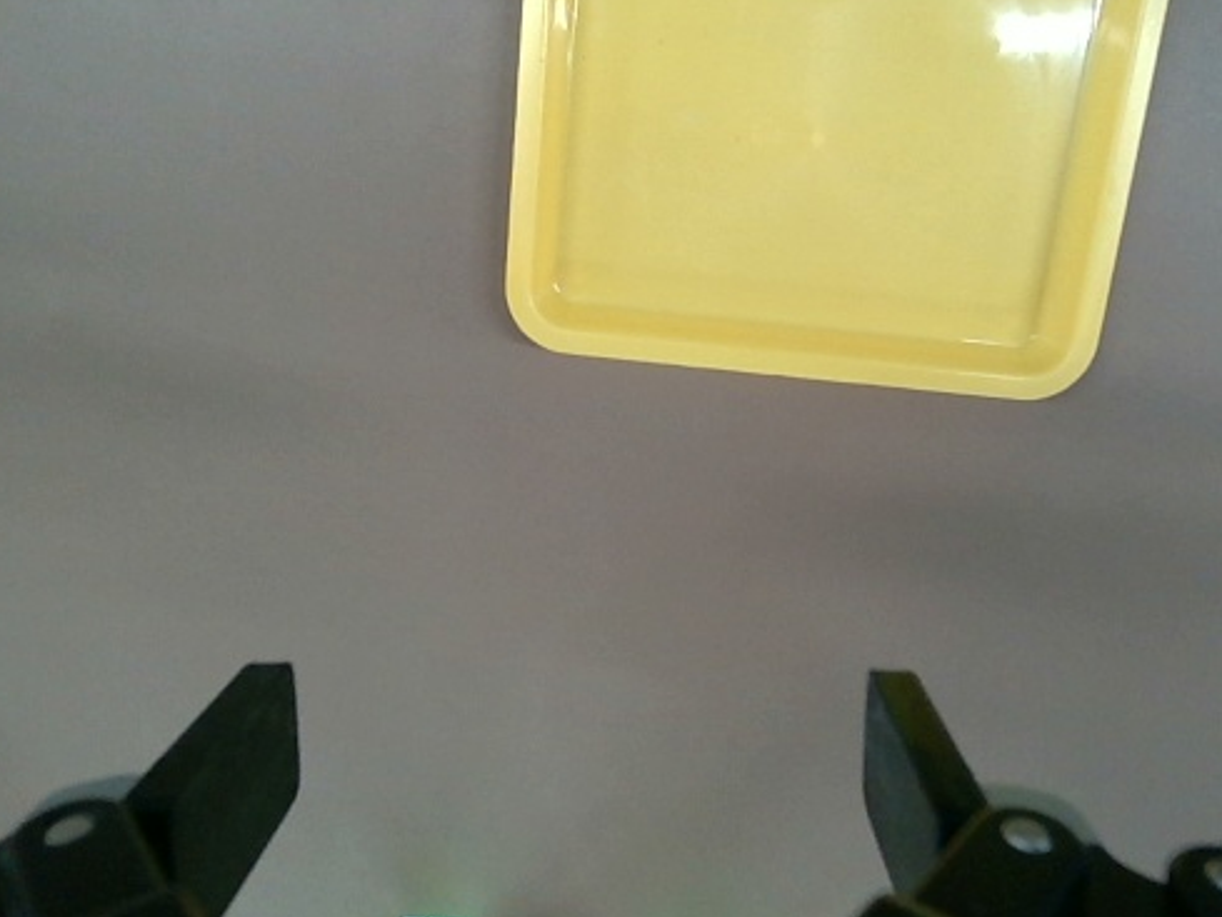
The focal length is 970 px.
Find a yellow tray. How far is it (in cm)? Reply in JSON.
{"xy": [828, 121], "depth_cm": 54.3}
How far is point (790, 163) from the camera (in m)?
0.549
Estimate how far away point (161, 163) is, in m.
0.563
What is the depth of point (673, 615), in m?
0.615
